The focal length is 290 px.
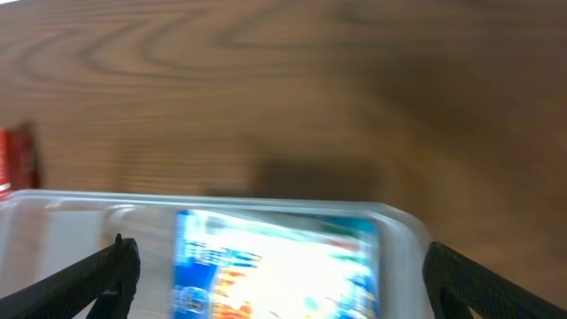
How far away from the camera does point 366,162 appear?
262 millimetres

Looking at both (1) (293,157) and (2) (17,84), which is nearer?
(1) (293,157)

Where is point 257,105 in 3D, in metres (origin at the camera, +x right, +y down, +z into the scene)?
(-0.024, -0.055, 0.297)

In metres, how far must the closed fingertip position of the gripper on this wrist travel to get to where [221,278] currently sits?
0.175

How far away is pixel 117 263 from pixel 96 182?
306mm

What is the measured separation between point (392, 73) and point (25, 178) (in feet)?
1.421

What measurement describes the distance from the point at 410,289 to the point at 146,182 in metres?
0.281

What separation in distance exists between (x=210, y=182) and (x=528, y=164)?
282mm

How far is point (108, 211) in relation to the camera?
0.326 meters

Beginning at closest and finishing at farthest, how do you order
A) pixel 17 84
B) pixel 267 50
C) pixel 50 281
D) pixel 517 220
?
pixel 50 281, pixel 517 220, pixel 267 50, pixel 17 84

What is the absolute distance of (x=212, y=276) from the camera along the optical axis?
250mm

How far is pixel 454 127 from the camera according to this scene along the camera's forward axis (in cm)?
24.7

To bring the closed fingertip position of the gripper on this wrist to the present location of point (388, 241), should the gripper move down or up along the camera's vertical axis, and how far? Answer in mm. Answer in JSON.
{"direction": "down", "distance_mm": 35}

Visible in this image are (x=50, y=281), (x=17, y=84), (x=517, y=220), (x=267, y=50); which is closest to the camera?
(x=50, y=281)

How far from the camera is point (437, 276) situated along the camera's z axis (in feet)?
0.288

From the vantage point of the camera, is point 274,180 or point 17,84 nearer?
point 274,180

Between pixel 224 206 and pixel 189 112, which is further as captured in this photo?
pixel 189 112

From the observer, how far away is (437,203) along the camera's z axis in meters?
0.243

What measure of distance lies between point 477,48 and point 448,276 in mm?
249

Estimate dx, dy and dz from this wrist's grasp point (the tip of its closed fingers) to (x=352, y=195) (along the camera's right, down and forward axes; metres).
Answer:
(0.065, -0.001, 0.166)

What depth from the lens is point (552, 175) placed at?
0.737ft

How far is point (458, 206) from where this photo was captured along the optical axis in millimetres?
238

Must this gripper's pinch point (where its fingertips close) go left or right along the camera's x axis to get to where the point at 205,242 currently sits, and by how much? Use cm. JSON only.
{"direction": "left", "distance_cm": 6.7}

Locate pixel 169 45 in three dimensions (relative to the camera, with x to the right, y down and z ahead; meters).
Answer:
(-0.131, -0.132, 0.336)

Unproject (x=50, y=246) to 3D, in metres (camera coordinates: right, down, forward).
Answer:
(-0.276, 0.106, 0.340)

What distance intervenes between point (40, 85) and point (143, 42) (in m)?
0.166

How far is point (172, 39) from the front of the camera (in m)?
0.337
